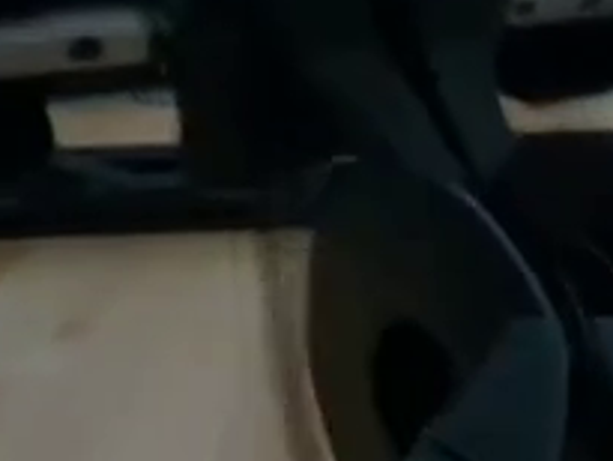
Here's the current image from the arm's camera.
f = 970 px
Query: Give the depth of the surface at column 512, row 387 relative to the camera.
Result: 83 mm
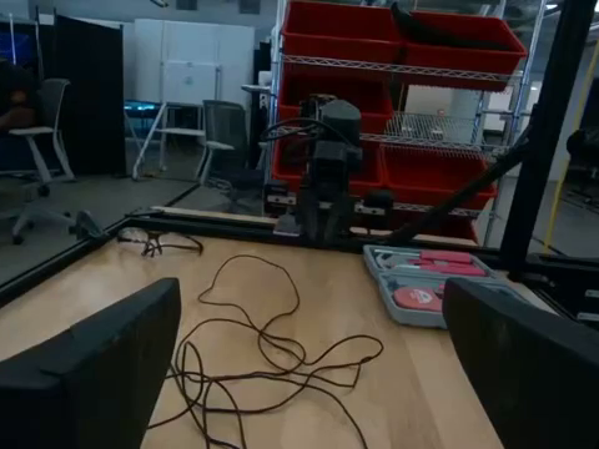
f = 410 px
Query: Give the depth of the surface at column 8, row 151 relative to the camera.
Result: 2592 mm
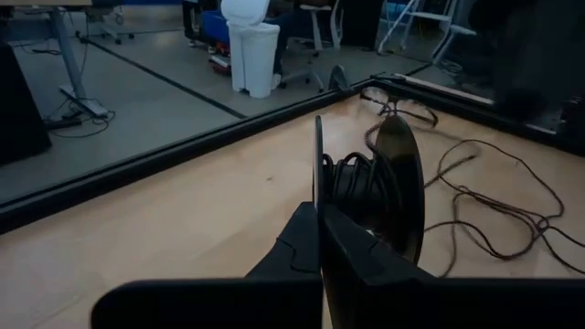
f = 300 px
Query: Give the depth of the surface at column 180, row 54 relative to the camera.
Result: 3566 mm
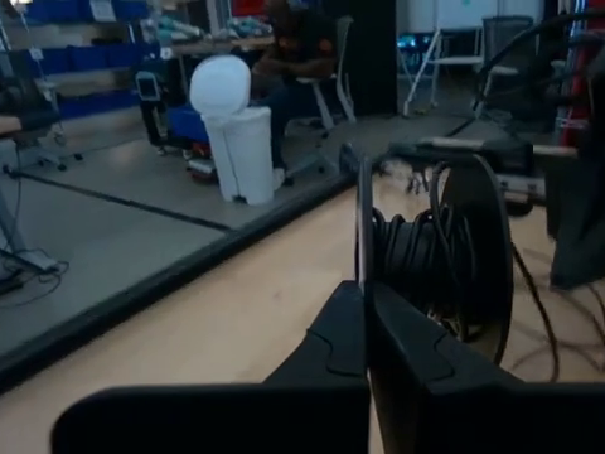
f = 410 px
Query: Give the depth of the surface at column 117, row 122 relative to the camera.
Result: 5221 mm
